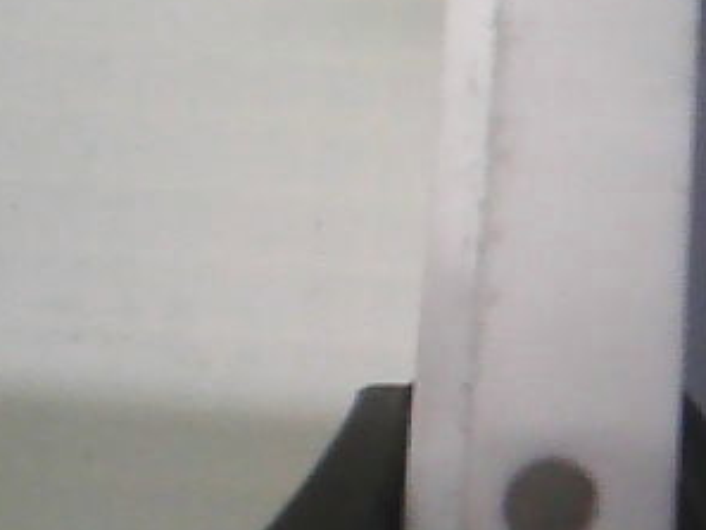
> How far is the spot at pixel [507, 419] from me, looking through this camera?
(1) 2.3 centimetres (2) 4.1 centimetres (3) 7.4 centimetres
3
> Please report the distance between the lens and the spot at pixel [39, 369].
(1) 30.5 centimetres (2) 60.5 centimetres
1
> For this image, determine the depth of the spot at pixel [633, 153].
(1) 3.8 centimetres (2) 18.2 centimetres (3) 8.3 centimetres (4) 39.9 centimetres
3
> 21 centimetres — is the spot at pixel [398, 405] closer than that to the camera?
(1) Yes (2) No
1
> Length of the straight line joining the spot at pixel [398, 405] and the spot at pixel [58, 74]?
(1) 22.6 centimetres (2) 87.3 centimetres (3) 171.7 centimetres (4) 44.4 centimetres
1
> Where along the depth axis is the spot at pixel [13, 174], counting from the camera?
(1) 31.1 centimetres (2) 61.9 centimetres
1
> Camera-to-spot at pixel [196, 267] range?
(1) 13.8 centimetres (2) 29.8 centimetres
2
